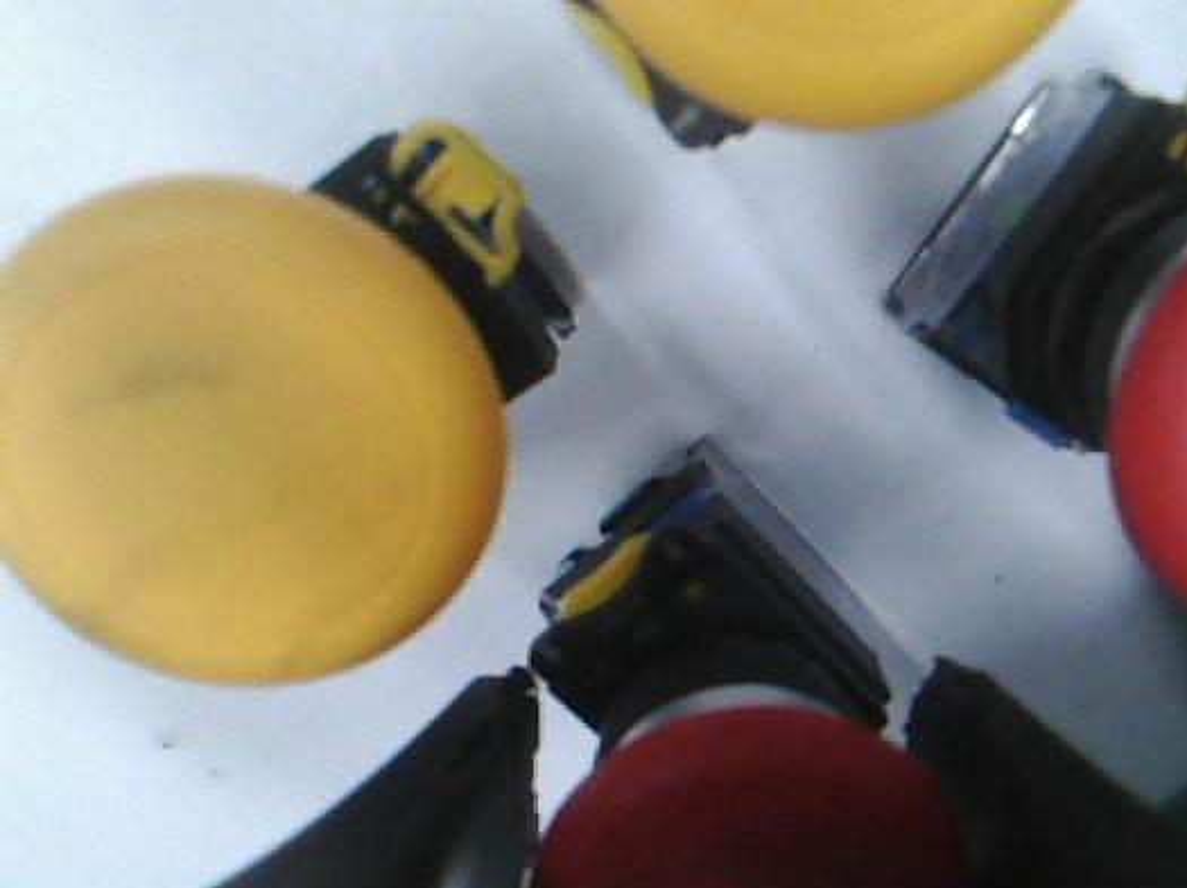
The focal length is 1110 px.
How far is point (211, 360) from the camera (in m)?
0.08
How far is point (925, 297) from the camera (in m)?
0.14
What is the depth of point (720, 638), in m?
0.12
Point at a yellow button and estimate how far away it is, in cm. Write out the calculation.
Pixel: (254, 441)
Opposite edges: (253, 184), (253, 681)
Span in pixels = 681 - 184 = 497 px
Physical span ≈ 3.7 cm
Distance from the camera = focal length * physical span / span in pixels = 1110 * 3.7 / 497 = 8.3 cm
